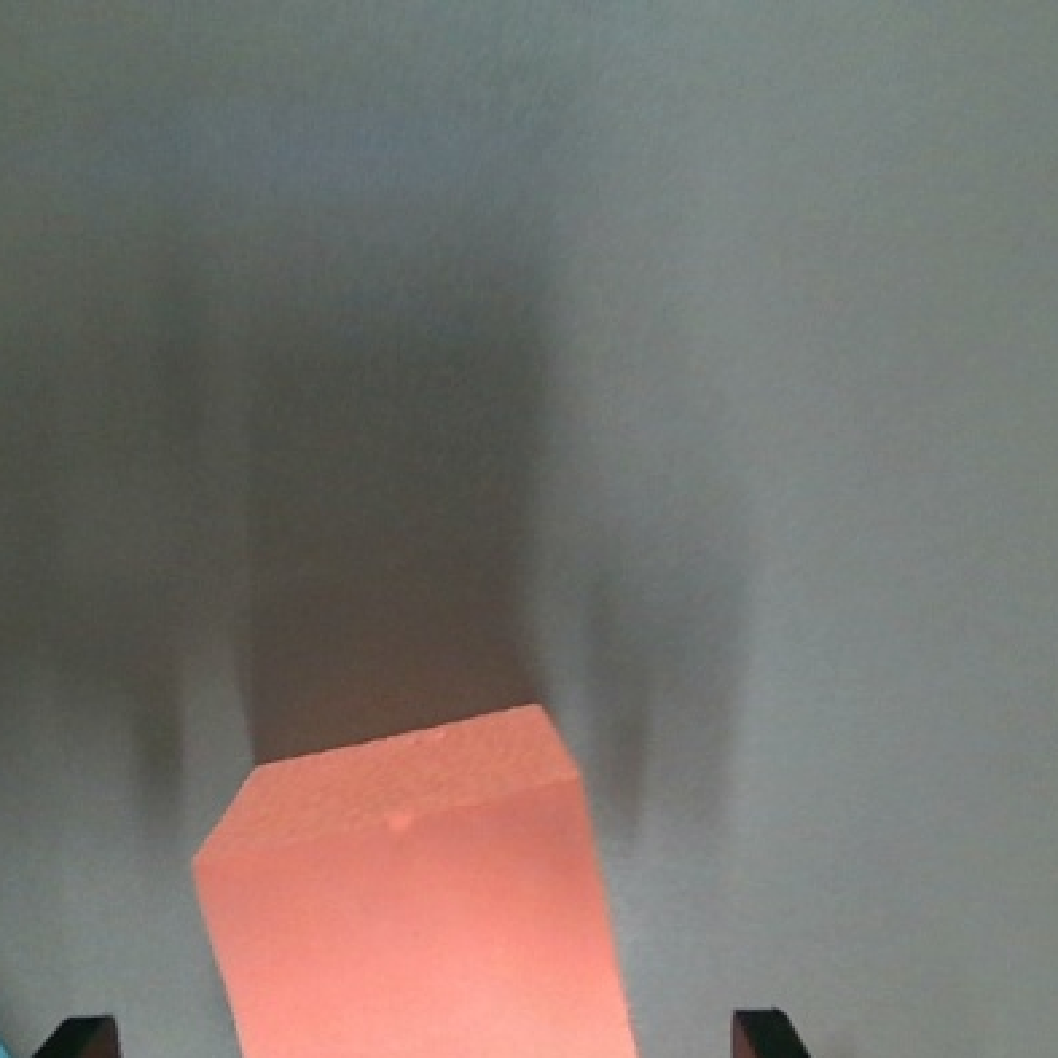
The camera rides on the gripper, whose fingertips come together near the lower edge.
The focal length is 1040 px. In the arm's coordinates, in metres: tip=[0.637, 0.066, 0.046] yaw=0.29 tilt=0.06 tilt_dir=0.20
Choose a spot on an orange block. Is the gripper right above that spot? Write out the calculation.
Orange block: at (398, 887)
Spot straight below the gripper: (429, 1027)
Gap right in the image ≈ -0.004 m
Gap up in the image ≈ 0.025 m
Image right, in the arm's axes = (cos(yaw), sin(yaw)) = (cos(0.29), sin(0.29)) = (0.958, 0.286)
Image up, in the arm's axes = (-sin(yaw), cos(yaw)) = (-0.286, 0.958)
Move = gap right * image right + gap up * image up = -0.004 * (0.958, 0.286) + 0.025 * (-0.286, 0.958) = (-0.011, 0.023) m
Target = tip + move = (0.637, 0.066) + (-0.011, 0.023) = (0.626, 0.089) m
Distance to move = sqrt((-0.011)^2 + 0.023^2) = 0.025 m
Lined up (within 0.02 m)? 0.025 >= 0.02, so no
